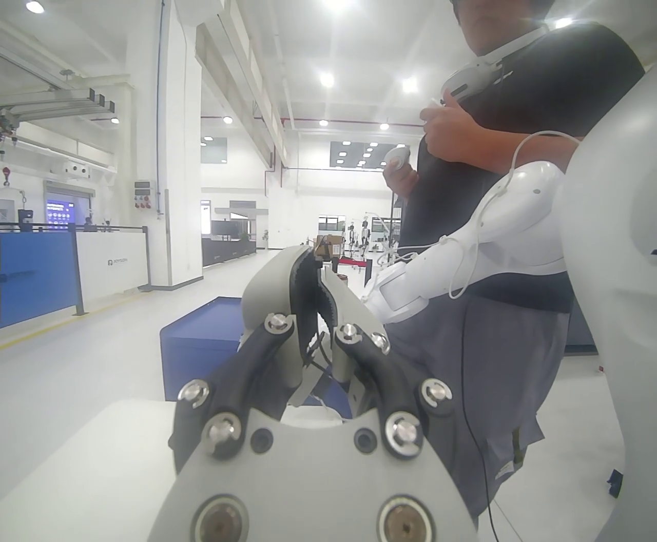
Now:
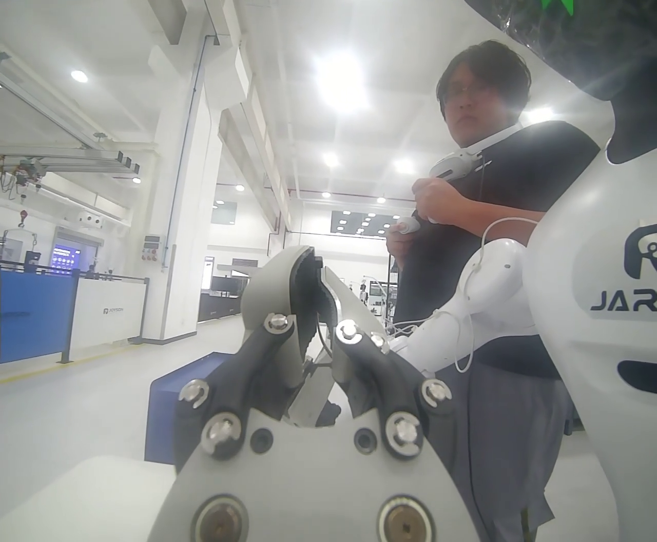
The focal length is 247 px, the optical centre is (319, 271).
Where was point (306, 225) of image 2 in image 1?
[304, 160]
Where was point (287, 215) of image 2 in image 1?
[282, 150]
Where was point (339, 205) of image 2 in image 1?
[337, 135]
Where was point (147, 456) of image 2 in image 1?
[167, 396]
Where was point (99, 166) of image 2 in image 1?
[72, 108]
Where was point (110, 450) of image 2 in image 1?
[137, 389]
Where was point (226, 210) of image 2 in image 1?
[215, 147]
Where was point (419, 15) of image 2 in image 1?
out of view
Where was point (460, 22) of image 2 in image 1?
out of view
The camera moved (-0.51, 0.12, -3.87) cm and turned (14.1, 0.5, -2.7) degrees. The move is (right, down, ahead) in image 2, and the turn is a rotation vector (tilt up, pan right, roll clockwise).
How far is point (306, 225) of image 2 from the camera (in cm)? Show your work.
Same point in image 1: (304, 160)
Lens distortion: small
Without the rotation = (304, 160) rotated by (-14.1, -0.5, 2.7) degrees = (307, 226)
Shift in x = 307 - 306 = 1 px, too small to triangulate
Depth ~ 902.6 cm
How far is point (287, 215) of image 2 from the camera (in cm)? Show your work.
Same point in image 1: (282, 150)
Lens distortion: small
Without the rotation = (282, 150) rotated by (-14.1, -0.5, 2.7) degrees = (287, 217)
Shift in y = 217 - 215 = 2 px, too small to triangulate
Depth ~ 897.4 cm
